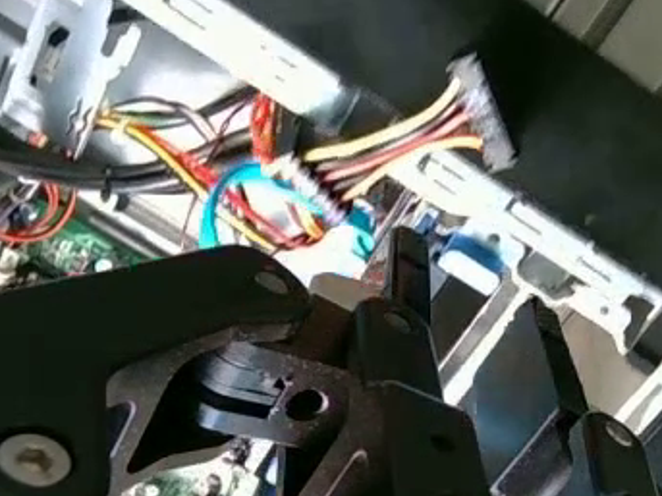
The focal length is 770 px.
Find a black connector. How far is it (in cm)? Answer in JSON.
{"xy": [477, 99], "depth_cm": 15.4}
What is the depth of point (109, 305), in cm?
8.9
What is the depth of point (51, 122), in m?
0.295
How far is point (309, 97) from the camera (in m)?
0.178
